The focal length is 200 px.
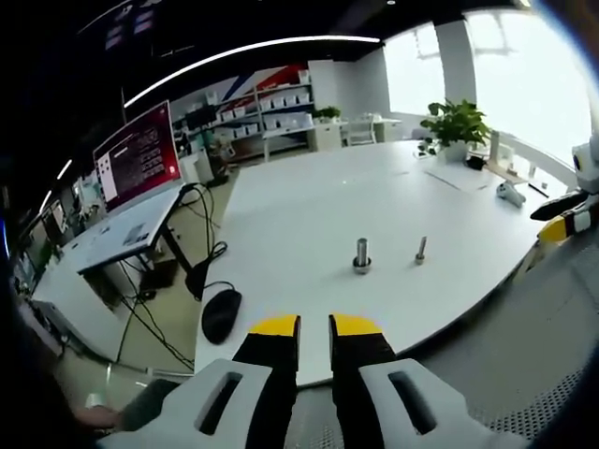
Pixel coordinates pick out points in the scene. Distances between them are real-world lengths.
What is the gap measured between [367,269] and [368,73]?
220.27 inches

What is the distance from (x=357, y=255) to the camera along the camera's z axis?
34.2 cm

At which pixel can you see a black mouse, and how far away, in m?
(221,314), 0.283 m

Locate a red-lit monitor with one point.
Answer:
[138, 159]

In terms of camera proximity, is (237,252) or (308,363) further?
(237,252)

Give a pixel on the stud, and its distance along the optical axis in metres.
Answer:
(361, 255), 0.338 metres

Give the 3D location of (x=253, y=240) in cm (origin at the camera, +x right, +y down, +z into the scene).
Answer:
(-15.0, 3.7, 49.5)

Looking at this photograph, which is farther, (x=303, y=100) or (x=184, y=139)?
(x=303, y=100)

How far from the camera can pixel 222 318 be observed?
0.913ft

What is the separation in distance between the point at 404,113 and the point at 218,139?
13.651 ft

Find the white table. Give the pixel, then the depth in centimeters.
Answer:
(309, 215), 55.9 centimeters

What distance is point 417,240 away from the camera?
39.9cm

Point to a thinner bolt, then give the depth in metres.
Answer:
[419,255], 0.341 metres

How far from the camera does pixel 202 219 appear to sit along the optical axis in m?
2.52

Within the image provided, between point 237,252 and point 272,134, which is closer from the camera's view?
point 237,252

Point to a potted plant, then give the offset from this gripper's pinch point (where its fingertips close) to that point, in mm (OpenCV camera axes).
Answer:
(453,124), offset (741, -579, 600)

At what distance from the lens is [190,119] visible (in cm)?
297.3

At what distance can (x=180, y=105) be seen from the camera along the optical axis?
152.95 inches

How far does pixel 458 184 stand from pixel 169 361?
1962 mm

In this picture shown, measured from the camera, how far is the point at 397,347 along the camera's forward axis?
0.22 m

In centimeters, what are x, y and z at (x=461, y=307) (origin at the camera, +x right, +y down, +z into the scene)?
(25.4, 13.6, 24.0)

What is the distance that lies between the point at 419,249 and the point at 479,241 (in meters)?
0.20

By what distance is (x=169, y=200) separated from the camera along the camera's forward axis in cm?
36.9
